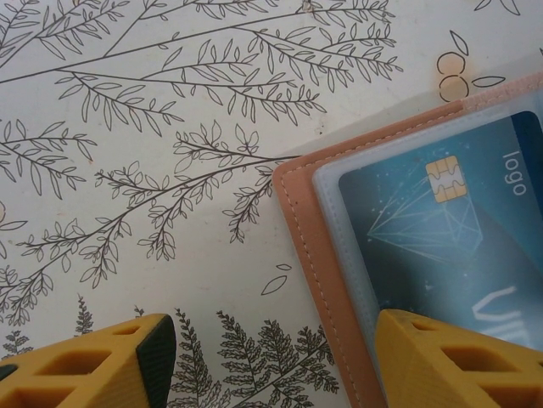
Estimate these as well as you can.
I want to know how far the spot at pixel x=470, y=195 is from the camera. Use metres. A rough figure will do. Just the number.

0.09

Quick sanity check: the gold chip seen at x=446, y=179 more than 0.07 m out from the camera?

yes

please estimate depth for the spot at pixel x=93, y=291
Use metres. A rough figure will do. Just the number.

0.10

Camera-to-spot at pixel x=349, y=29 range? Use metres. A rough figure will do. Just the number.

0.11

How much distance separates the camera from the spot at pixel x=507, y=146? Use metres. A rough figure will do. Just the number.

0.09

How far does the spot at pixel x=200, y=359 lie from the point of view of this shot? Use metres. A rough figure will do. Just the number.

0.10

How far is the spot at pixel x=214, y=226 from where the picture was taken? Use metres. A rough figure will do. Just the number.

0.10

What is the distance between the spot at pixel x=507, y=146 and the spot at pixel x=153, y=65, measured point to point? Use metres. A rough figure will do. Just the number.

0.11

